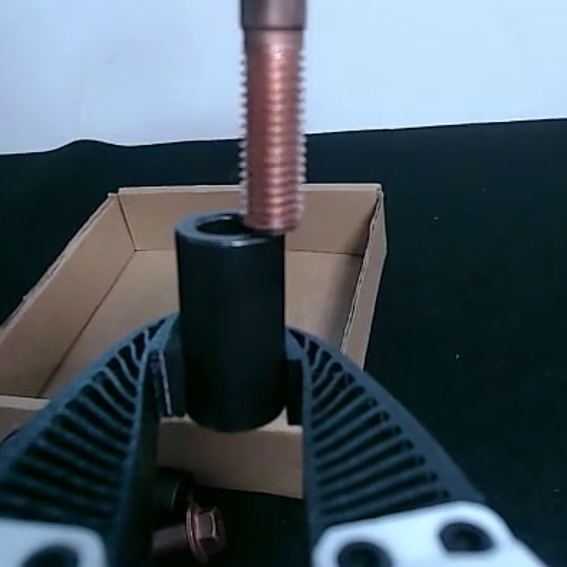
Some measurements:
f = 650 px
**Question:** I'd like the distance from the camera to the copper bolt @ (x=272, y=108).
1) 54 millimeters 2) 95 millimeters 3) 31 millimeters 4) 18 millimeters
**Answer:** 2

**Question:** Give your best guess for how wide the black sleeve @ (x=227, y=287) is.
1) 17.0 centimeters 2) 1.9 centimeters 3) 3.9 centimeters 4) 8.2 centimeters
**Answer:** 2

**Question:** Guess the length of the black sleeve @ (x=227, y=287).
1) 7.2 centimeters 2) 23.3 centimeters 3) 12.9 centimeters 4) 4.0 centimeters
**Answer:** 4

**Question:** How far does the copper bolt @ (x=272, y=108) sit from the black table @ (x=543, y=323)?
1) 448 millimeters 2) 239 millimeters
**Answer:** 2

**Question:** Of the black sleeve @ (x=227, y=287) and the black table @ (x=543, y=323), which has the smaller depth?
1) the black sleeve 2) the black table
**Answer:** 1

